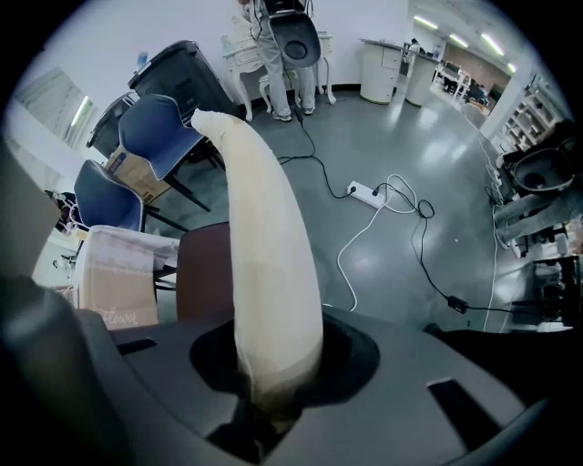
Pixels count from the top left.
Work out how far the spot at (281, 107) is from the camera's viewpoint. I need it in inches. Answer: I'd estimate 39.5 in.
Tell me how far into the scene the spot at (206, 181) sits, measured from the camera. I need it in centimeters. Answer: Roughly 105.5 cm from the viewpoint.
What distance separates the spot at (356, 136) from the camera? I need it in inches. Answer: About 37.4 in from the camera.
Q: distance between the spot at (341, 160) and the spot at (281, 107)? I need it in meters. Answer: approx 0.784 m
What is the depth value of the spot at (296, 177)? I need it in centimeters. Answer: Looks like 89.3 cm.
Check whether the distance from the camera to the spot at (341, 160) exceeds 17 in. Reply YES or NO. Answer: YES
